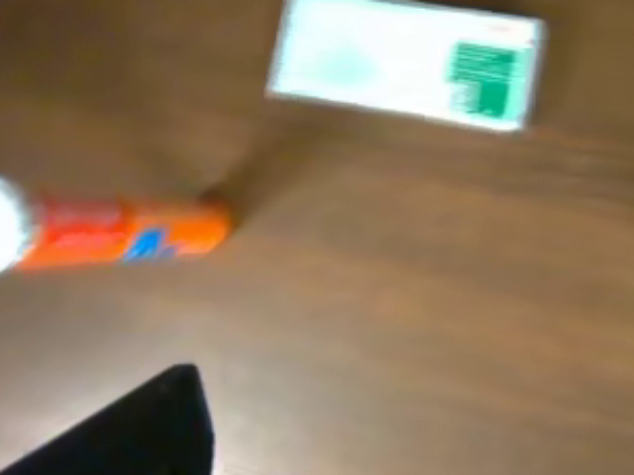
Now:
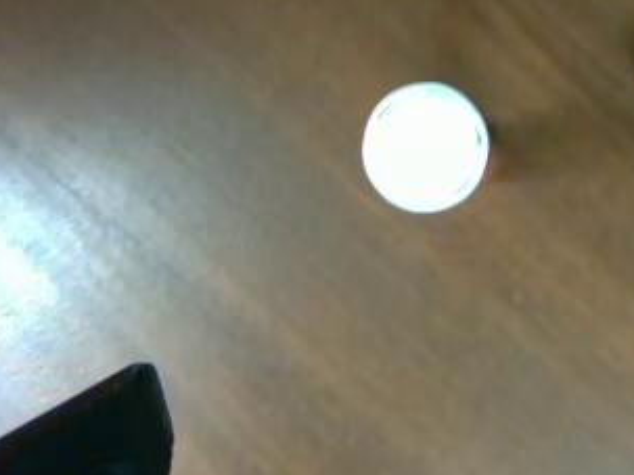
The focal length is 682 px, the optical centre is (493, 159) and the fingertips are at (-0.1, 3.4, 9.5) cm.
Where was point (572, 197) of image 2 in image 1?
[291, 211]
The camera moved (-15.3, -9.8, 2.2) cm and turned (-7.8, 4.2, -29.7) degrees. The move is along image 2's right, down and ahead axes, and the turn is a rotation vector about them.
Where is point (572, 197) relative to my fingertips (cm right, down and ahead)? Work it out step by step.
Match in image 1: (291, 211)
Lens distortion: small
With the camera's turn undone = (291, 211) rotated by (7.8, -4.2, 29.7) degrees = (260, -1)
Parallax in x = 260 - 572 = -312 px
Pixels from centre = 260 - 493 = -233 px
Depth = (focal length × move right - pixels from centre × move ahead) / parallax = (682 × (-15.3) - (-233) × 2.2) / (-312) = (-10434.6 - (-512.6)) / (-312) = -9922 / (-312) = 31.8 cm
Right of the camera = (x - centre x) × depth / focal length = (572 - 493) × 31.8 / 682 = 3.7 cm
Down from the camera = (y - centre y) × depth / focal length = (197 - 159) × 31.8 / 682 = 1.8 cm
Offset = (right, down, depth) - fingertips = (3.7, 1.8, 31.8) - (-0.1, 3.4, 9.5) = (3.8, -1.6, 22.3) cm
Between the fingers? no
